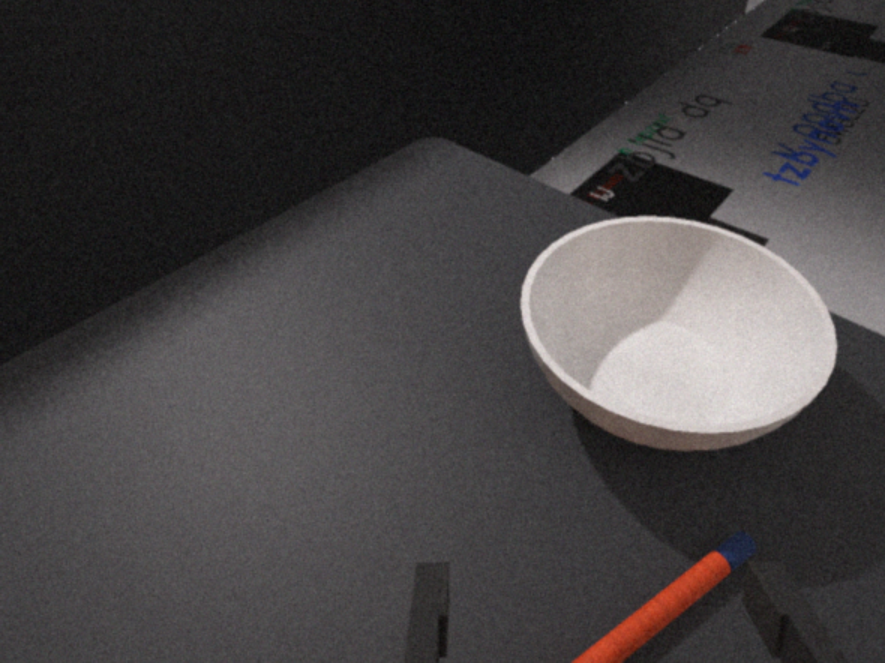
> Whether the bowl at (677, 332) is to the gripper's right.
[1] Yes
[2] No
[1]
> Camera-to-bowl range?
[1] 6.4 cm
[2] 27.8 cm
[3] 58.1 cm
[4] 13.3 cm
[2]
> How far left or right should I steer the arm to line up with the surface at (282, 398)?
[1] 11.0 cm left
[2] 11.0 cm right
[1]
> How distant is the surface at (344, 620) from the gripper fingertips?
[1] 4.0 cm
[2] 18.8 cm
[3] 8.7 cm
[4] 1.9 cm
[3]
> What up/down adjustment of the end effector, in its own frame, centers it on the bowl, in centimetres?
1.9 cm up
